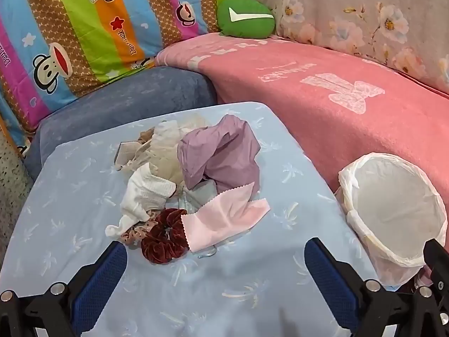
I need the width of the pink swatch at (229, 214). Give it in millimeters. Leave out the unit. 56
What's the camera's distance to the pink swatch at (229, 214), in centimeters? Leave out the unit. 28.1
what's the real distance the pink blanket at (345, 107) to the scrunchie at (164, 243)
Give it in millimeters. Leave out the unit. 493
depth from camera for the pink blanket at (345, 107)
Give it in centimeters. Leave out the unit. 44.3
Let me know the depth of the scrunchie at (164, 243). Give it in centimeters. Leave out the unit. 27.7
